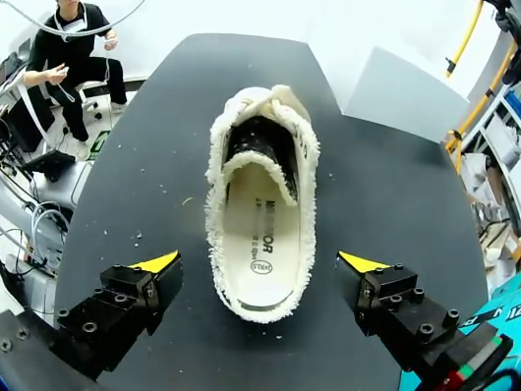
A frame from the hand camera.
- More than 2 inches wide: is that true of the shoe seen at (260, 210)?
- Yes.
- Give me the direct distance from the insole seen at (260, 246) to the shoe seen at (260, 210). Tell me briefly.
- approx 1.3 inches
